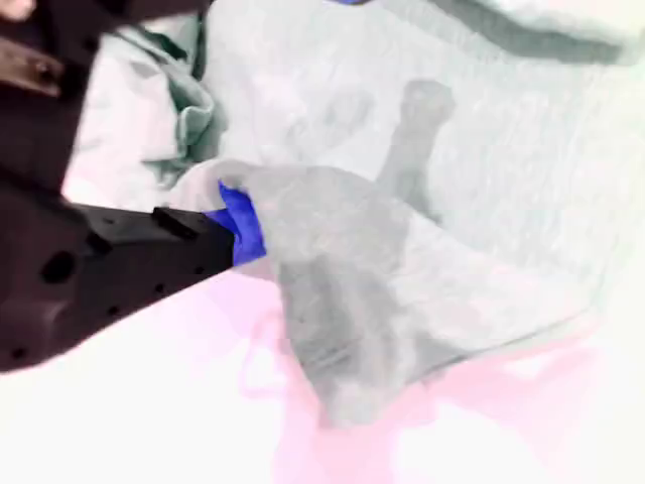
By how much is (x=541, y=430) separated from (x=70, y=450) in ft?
1.011

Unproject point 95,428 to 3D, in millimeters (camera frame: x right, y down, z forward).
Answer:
(-148, 116, 253)

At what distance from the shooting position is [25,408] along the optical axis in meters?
0.324

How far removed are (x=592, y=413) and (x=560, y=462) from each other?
0.048 feet

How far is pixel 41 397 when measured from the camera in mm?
304

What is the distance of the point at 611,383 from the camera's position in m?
0.093

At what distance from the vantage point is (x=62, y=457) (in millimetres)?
282

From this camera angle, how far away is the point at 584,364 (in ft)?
0.314

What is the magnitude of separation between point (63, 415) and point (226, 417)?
186mm

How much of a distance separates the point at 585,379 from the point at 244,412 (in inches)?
4.89

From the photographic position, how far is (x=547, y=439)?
0.326 ft

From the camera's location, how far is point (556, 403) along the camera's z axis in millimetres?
98

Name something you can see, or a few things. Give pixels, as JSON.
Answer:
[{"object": "tshirt", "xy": [343, 252]}]

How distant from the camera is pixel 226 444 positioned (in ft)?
0.566

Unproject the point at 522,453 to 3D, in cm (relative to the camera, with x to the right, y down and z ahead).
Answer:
(5.1, 5.4, 10.2)
